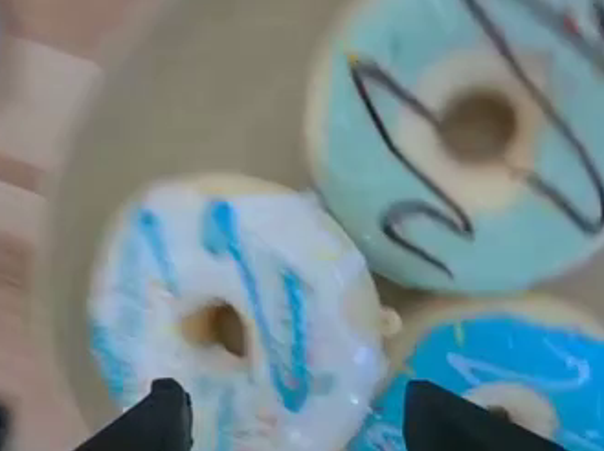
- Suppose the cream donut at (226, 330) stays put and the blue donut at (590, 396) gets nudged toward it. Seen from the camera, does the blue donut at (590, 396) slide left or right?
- left
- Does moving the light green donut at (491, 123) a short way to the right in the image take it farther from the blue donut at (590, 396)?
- no
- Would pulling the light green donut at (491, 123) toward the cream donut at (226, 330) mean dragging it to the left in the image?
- yes
